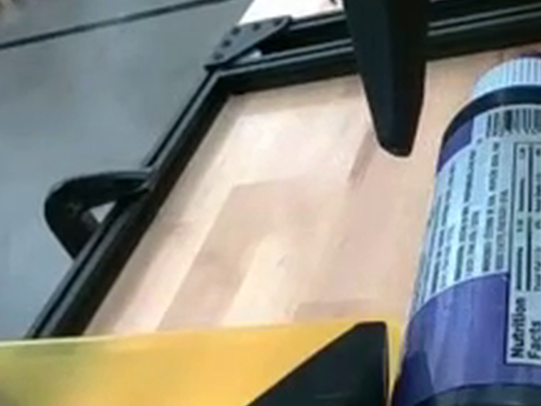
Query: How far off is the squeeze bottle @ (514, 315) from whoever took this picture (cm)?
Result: 9.6 centimetres.
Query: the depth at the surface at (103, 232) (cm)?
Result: 55.9 centimetres.
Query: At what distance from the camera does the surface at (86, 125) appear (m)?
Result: 3.057 metres.
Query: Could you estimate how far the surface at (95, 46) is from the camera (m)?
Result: 3.609 metres.
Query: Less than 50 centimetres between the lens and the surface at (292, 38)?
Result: No.
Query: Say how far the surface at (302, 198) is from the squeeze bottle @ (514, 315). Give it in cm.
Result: 42.6 centimetres.
